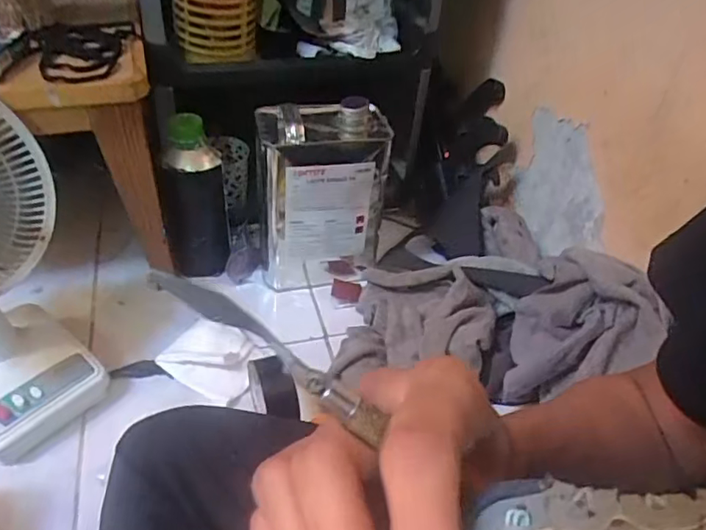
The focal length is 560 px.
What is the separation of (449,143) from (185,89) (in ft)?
1.384

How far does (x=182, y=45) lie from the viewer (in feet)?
2.444

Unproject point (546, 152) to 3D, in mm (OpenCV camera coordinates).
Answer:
(269, -157, 788)

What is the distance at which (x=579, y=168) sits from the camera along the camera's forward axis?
29.13 inches

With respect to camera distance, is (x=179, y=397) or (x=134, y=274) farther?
(x=134, y=274)

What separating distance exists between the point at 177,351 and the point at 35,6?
1.447ft

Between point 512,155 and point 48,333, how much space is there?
2.231 feet

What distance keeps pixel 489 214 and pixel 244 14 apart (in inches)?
17.17

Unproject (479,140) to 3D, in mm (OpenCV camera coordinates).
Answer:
(200, -197, 894)

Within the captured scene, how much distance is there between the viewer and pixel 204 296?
29.87 inches

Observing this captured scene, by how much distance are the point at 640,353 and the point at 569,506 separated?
0.524 metres

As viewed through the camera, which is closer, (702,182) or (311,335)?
(702,182)

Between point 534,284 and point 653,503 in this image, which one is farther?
point 534,284

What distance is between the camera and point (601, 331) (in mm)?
605

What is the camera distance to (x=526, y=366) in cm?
61.7

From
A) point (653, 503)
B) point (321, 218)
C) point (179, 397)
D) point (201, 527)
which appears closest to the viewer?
point (653, 503)

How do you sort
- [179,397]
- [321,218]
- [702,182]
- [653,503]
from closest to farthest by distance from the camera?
[653,503], [702,182], [179,397], [321,218]

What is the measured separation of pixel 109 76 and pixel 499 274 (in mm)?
506

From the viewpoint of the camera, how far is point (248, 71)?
710 mm

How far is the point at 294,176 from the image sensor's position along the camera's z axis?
67.0 cm

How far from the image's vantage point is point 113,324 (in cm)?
71.3

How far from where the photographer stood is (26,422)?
22.02 inches

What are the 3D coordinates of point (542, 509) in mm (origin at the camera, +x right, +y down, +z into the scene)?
(48, 63, 145)
